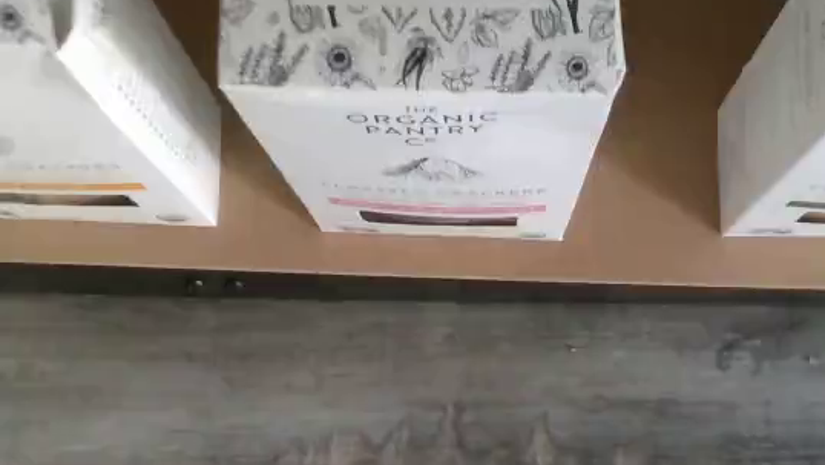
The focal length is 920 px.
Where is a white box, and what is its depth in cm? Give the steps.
Location: (420, 103)
Edge pixels: (235, 106), (609, 106)
Apparent size = 609 - 235 = 374 px
Real size ≈ 11.7 cm
Depth = focal length × real size / apparent size = 920 × 11.7 / 374 = 28.8 cm
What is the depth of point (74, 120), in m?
0.33
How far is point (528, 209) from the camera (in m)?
0.40
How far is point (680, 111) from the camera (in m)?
0.47
